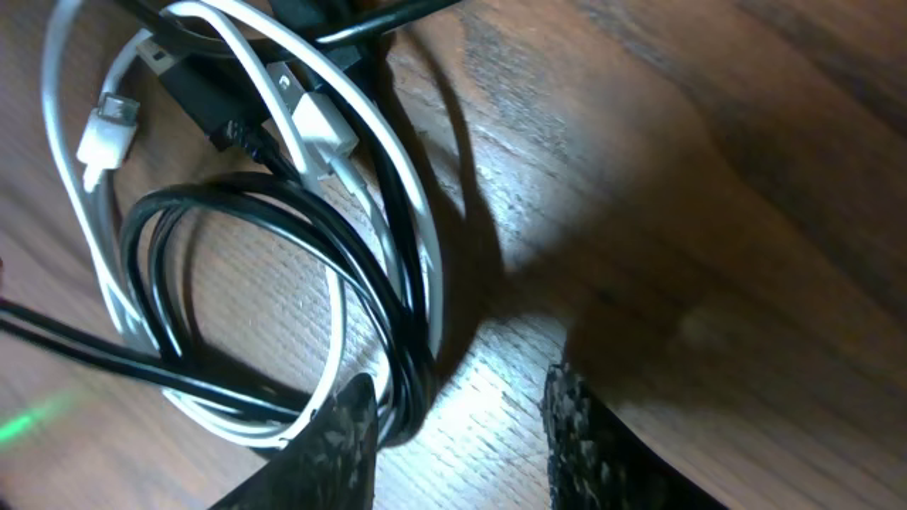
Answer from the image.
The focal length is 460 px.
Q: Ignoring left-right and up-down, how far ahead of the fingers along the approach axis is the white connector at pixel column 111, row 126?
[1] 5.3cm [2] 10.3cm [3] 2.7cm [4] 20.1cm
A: [1]
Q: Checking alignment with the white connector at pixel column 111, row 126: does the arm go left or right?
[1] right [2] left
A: [2]
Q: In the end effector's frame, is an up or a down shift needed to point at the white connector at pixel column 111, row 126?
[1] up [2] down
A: [1]
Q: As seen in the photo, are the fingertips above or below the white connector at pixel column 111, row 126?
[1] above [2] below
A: [2]
